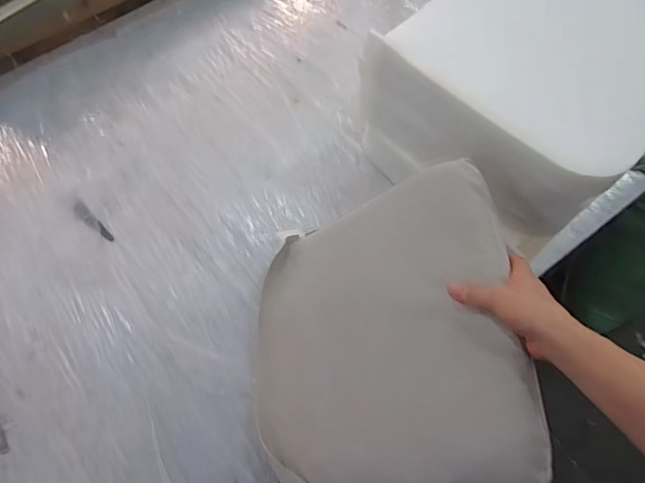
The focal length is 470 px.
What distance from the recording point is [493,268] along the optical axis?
24.08 inches

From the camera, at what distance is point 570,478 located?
1.36 metres

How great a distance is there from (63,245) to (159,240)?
202 millimetres

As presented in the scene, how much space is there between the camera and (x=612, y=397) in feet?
1.51

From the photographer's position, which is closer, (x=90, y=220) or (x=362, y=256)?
(x=362, y=256)

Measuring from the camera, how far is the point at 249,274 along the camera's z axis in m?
0.95

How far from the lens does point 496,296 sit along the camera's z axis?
0.56m

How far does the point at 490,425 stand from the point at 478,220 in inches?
9.67

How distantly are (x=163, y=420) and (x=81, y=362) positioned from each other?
0.20m

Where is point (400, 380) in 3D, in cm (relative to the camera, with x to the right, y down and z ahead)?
(10.8, 19.1, 66.9)

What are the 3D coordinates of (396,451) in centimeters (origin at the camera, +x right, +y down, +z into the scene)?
(9.8, 27.9, 64.8)

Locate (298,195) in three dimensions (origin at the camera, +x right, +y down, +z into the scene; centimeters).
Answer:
(-5.2, -10.2, 101.6)

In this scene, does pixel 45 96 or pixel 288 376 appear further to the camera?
pixel 45 96

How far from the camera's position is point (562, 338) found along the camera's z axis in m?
0.50

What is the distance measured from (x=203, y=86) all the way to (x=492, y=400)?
0.95 m

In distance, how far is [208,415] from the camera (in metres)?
0.83

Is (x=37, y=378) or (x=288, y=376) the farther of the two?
(x=37, y=378)

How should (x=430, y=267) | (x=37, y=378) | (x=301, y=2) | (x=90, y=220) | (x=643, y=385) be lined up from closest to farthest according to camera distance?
(x=643, y=385) < (x=430, y=267) < (x=37, y=378) < (x=90, y=220) < (x=301, y=2)

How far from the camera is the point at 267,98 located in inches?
44.20

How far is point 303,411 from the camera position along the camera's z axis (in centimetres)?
75.7

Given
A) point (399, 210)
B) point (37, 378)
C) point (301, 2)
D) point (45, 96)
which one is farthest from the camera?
point (301, 2)

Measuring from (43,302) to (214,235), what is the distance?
1.178 ft

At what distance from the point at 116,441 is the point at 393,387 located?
0.50 m
